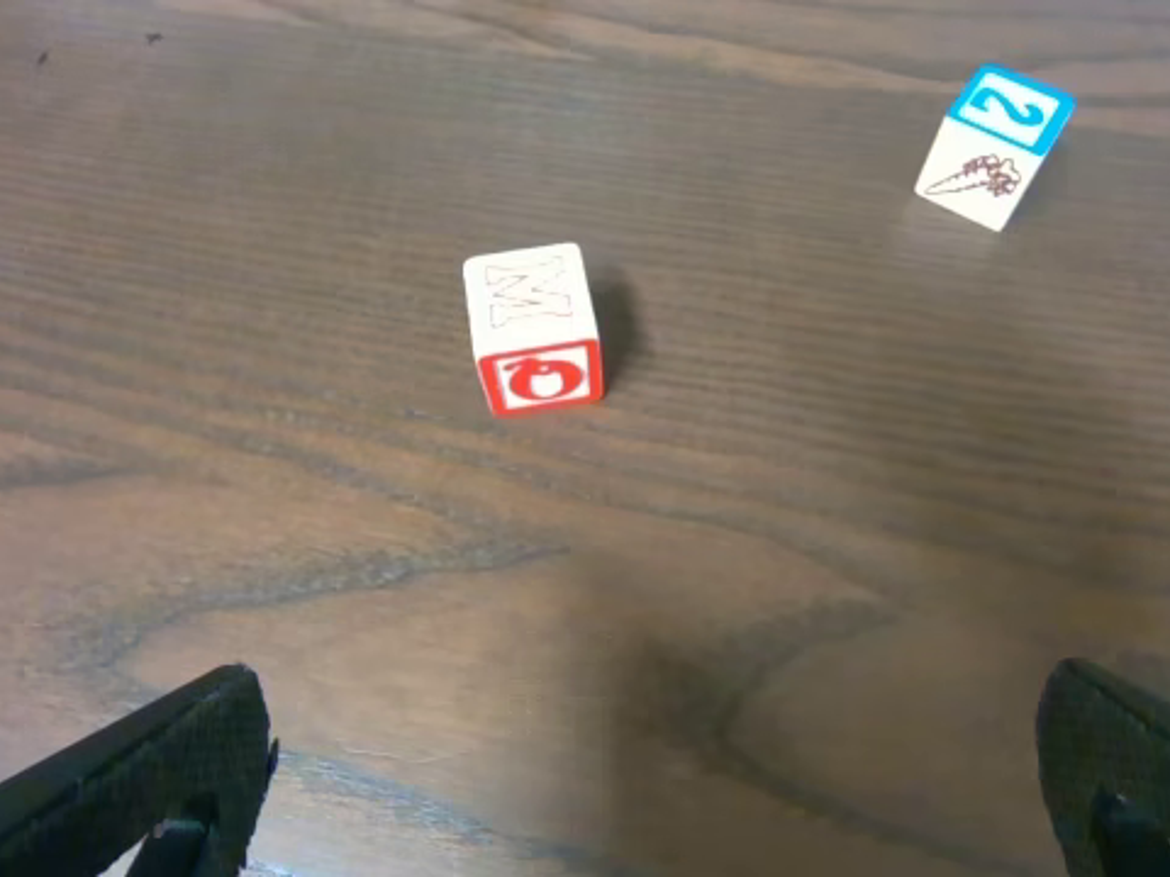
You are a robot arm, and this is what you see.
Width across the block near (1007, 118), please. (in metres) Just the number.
0.03
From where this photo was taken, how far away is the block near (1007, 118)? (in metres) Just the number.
0.22
